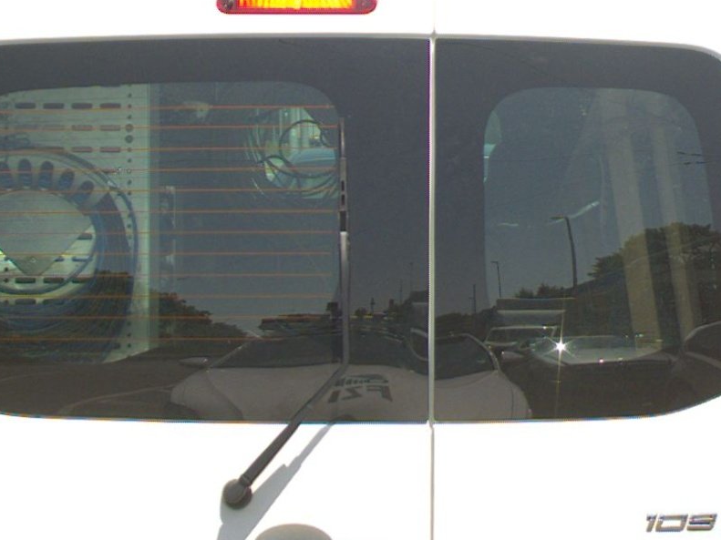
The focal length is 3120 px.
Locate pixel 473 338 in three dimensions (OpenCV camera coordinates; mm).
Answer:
(160, 96, 4420)

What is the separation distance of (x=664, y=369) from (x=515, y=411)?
421mm

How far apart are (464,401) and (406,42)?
0.52m

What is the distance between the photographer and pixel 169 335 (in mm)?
4502

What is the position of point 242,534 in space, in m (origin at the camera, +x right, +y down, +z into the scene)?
(-0.16, 0.36, 4.32)

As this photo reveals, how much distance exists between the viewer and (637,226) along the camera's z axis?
15.6 feet

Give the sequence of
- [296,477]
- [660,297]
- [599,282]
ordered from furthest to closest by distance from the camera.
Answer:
[599,282] → [660,297] → [296,477]

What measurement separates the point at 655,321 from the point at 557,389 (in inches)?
13.7

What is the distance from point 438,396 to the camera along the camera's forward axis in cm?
436

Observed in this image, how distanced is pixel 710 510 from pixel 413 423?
0.44m

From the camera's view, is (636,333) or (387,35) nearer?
(387,35)

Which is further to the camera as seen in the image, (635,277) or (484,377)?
(635,277)

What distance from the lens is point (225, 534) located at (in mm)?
4406

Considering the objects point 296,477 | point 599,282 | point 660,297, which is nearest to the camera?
point 296,477

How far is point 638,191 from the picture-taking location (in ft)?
15.6

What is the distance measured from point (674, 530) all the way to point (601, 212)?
912mm

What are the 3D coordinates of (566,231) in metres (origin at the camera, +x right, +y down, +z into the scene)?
(0.34, -0.06, 5.21)

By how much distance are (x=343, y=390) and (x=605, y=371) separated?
0.82m

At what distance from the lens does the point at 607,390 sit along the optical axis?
4.62 meters

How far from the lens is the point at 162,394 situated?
14.8 feet

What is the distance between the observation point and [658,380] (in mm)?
4695

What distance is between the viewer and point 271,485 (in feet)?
14.4
